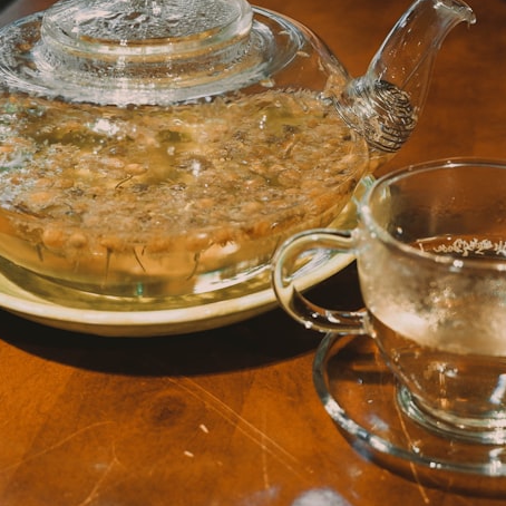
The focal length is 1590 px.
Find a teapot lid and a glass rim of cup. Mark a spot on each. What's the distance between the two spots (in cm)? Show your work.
Teapot lid: pixel (140, 39), depth ≈ 54.4 cm
Glass rim of cup: pixel (500, 165), depth ≈ 51.1 cm
Offset in the image plane ≈ 12.6 cm
Depth offset = 54.4 - 51.1 = 3.3 cm
Total distance = √(offset in the image plane² + depth offset²) = √(12.6² + 3.3²) = 13.0 cm
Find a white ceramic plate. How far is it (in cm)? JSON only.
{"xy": [90, 305], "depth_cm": 54.1}
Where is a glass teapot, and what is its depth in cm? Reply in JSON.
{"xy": [151, 125], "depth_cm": 53.6}
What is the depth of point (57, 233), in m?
0.521
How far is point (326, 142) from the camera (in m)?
0.553
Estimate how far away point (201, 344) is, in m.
0.538
